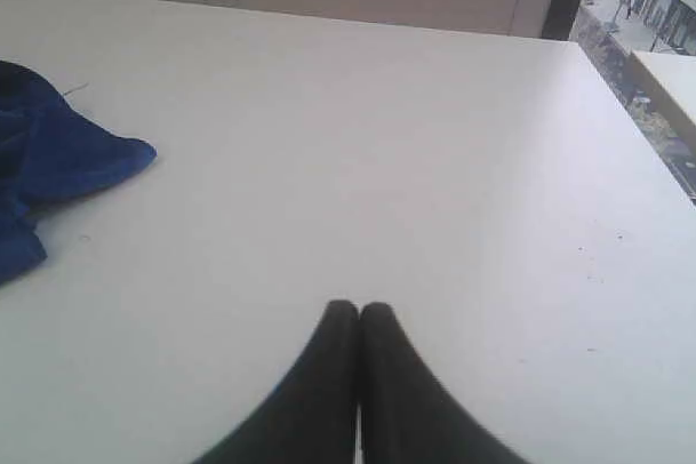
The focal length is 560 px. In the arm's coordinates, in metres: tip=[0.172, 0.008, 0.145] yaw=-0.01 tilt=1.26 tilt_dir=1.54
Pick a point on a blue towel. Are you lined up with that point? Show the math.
Blue towel: pixel (53, 156)
Spot straight below the gripper: below the image
Gap right in the image ~ -0.201 m
Gap up in the image ~ 0.255 m
Image right, in the arm's axes = (cos(yaw), sin(yaw)) = (cos(-0.01), sin(-0.01)) = (1.000, -0.010)
Image up, in the arm's axes = (-sin(yaw), cos(yaw)) = (0.010, 1.000)
Move = gap right * image right + gap up * image up = -0.201 * (1.000, -0.010) + 0.255 * (0.010, 1.000) = (-0.198, 0.257) m
Target = tip + move = (0.172, 0.008) + (-0.198, 0.257) = (-0.026, 0.265) m
Distance to move = sqrt((-0.198)**2 + 0.257**2) = 0.324 m
Lined up (within 0.02 m)? 0.324 >= 0.02, so no
